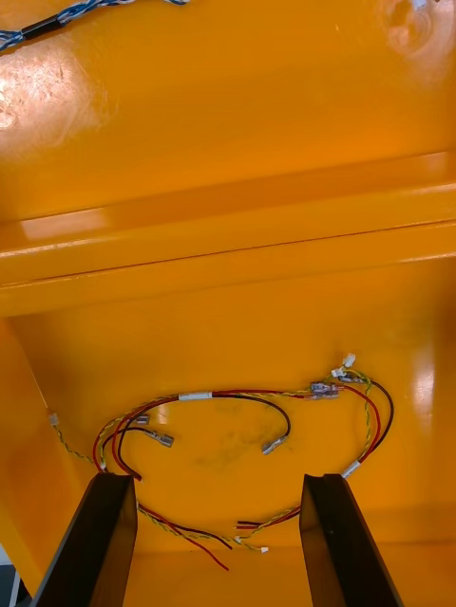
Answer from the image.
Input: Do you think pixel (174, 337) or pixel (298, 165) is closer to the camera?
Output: Pixel (298, 165)
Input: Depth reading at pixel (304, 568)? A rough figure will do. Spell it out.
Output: Three hundred eight millimetres
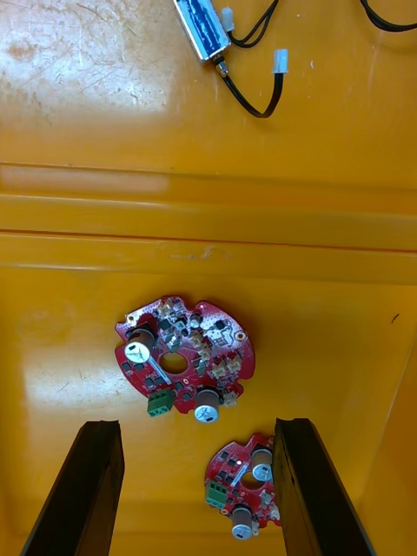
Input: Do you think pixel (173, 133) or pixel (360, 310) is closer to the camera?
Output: Pixel (173, 133)
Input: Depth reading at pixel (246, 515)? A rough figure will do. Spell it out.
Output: Two hundred seventy-one millimetres
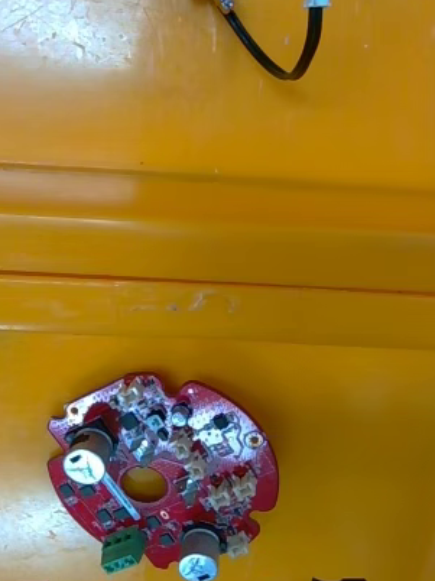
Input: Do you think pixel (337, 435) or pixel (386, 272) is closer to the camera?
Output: Pixel (386, 272)
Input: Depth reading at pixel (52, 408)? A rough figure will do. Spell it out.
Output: Two hundred sixteen millimetres
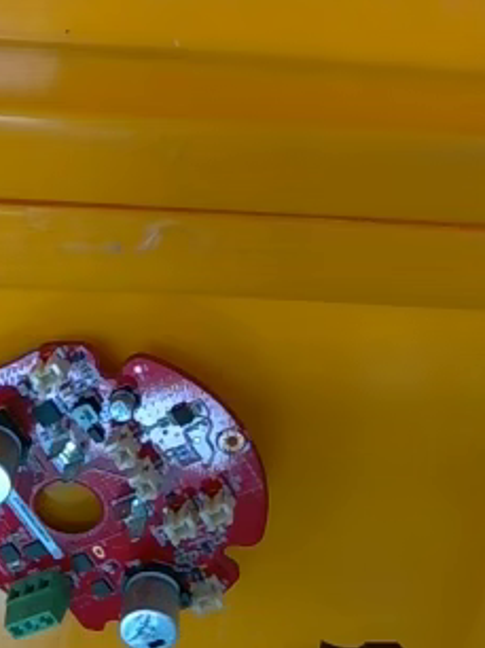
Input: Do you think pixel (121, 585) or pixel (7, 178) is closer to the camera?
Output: Pixel (7, 178)
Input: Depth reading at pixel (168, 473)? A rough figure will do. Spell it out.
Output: Two hundred eighteen millimetres
